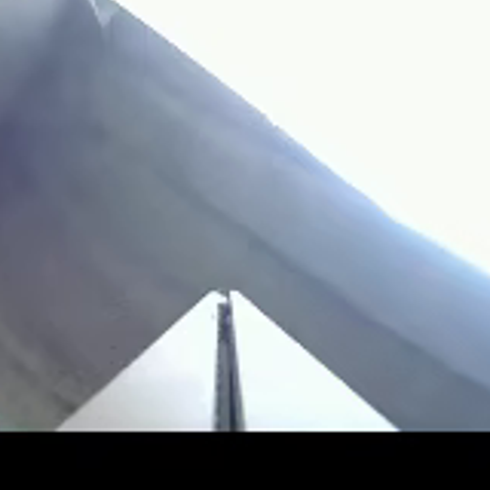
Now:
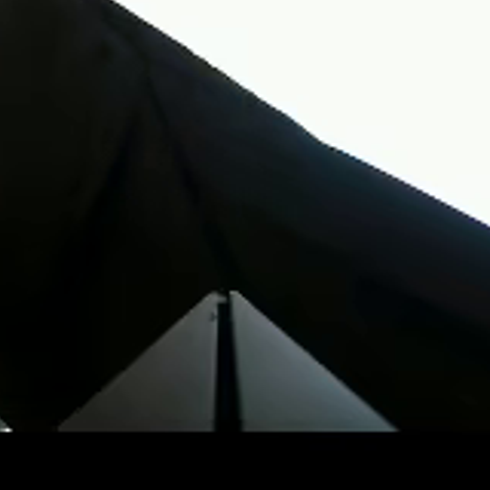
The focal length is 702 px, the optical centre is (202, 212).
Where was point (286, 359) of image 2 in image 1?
on the gripper
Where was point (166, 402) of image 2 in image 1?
on the gripper
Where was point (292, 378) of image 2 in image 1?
on the gripper
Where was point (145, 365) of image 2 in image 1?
on the gripper
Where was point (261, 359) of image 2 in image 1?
on the gripper
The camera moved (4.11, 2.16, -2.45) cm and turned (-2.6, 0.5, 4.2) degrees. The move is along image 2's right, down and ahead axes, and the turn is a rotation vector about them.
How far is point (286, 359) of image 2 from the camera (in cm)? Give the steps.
Same point in image 1: it moves with the camera, so can't triangulate
Depth: about 15.1 cm
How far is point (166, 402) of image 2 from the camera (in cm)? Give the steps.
Same point in image 1: it moves with the camera, so can't triangulate
Depth: about 13.1 cm
